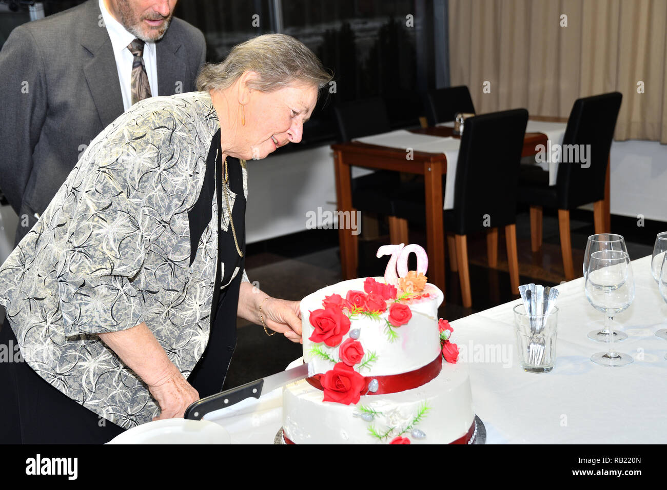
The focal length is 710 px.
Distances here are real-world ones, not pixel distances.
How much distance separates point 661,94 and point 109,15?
3851 mm

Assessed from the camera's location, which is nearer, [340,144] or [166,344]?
[166,344]

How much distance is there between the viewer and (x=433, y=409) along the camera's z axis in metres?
1.00

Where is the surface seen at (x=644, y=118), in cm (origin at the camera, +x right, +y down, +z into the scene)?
(211, -86, 484)

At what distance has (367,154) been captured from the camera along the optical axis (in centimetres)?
417

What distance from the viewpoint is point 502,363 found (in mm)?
1362

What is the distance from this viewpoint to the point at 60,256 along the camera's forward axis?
1206 millimetres

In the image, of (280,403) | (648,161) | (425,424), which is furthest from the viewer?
(648,161)

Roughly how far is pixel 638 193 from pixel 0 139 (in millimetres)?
4388

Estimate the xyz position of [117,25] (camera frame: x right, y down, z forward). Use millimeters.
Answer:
(-627, -638, 2072)

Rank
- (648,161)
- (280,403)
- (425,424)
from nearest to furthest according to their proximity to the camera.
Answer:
(425,424), (280,403), (648,161)

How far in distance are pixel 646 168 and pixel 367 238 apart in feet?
6.68

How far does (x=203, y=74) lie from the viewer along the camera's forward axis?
1465 millimetres

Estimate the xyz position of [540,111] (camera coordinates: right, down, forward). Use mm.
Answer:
(1587, -1020, 5461)

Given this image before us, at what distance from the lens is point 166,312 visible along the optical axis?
1.39m

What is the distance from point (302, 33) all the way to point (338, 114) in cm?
109

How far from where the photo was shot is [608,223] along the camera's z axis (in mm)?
4504

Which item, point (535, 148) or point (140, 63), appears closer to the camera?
point (140, 63)

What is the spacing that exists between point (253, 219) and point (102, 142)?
13.3 feet

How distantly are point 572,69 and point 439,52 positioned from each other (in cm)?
138

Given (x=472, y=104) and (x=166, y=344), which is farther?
(x=472, y=104)

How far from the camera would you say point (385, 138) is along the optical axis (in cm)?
444

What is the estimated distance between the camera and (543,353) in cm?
130
